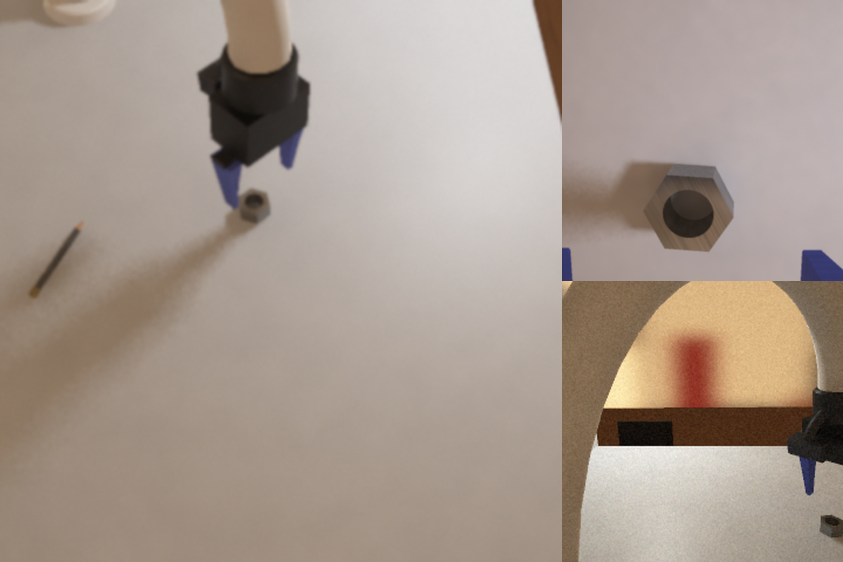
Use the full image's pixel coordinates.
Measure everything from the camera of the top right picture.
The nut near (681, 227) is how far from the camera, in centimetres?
It's about 14.1 cm away.
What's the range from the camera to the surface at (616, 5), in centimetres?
Maybe 13.4 cm.
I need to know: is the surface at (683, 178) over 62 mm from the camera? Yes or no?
Yes.
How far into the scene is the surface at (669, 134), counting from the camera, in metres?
Looks like 0.143 m.
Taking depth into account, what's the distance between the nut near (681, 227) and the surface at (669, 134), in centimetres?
Straight line: 4.1 cm.
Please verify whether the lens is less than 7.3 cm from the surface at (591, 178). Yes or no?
No.
